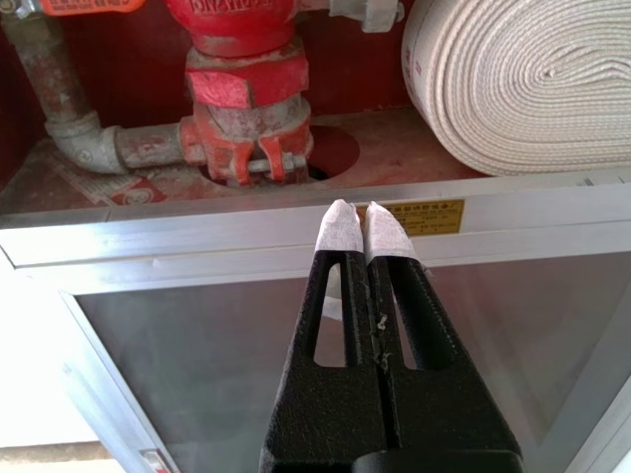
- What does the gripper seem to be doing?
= Reaching towards a fire hose cabinet
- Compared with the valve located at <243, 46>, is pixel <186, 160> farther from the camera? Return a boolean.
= true
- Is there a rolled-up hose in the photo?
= Yes, at the upper right.
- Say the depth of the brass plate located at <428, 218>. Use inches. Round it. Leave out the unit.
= 14
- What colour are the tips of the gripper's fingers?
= The tips of the gripper's fingers are white.
